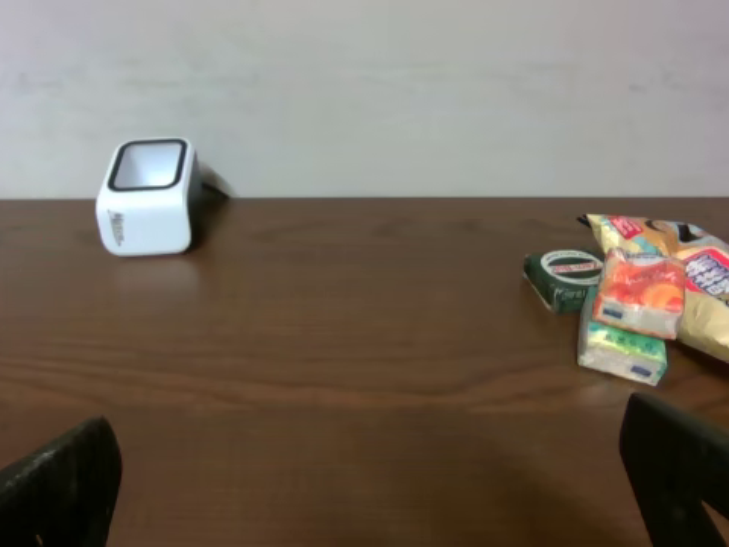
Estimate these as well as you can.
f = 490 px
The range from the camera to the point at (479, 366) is 35 centimetres.
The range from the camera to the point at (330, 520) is 26 centimetres.
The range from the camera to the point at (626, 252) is 37 centimetres.
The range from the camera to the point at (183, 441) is 30 centimetres.
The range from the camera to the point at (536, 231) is 53 centimetres.
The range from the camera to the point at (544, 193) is 60 centimetres.
